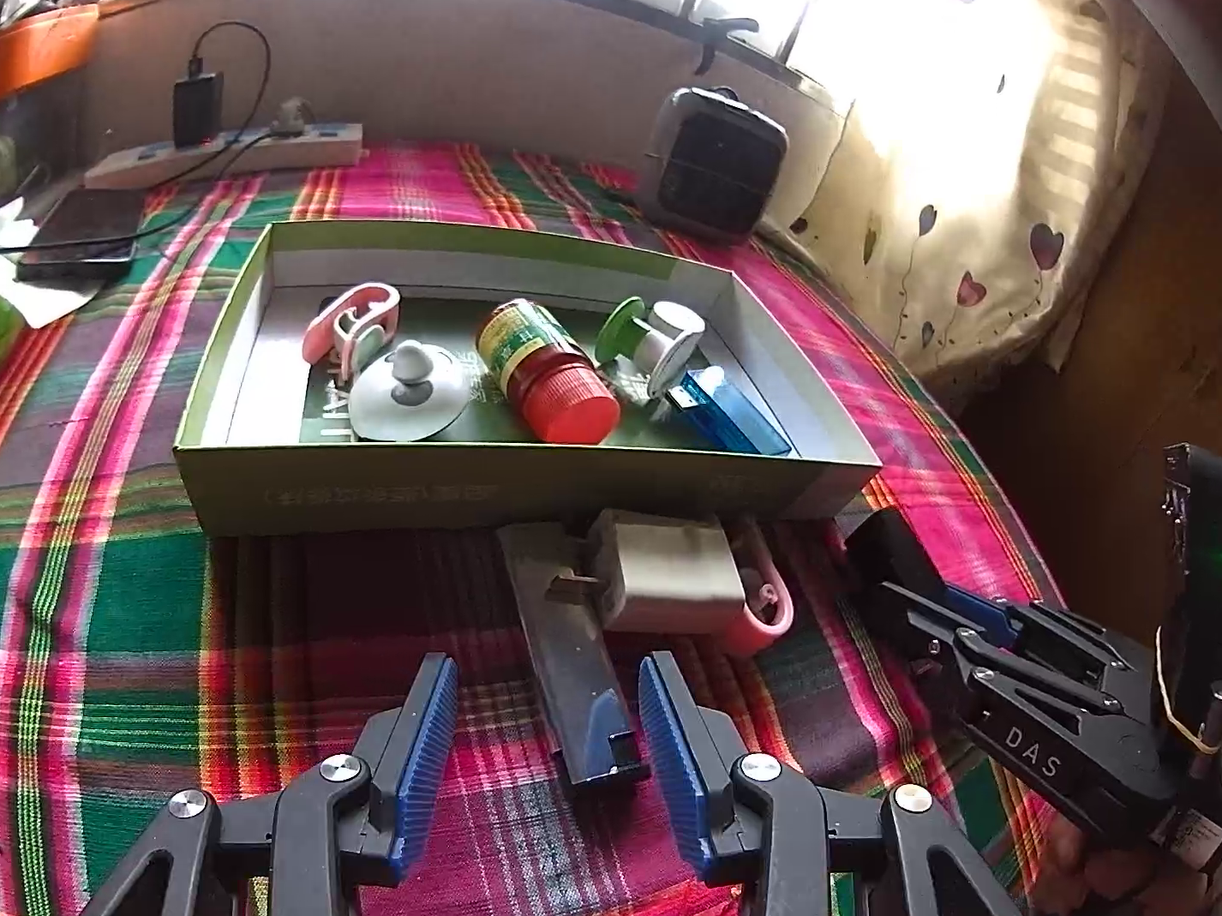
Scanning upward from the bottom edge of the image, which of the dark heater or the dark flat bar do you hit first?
the dark flat bar
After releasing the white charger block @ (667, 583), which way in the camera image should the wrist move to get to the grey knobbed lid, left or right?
left
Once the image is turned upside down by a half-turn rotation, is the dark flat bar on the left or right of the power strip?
left
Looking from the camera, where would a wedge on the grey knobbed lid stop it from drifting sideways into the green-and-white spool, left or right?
right
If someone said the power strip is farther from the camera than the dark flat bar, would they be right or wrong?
right
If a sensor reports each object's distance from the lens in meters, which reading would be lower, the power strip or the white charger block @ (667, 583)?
the white charger block
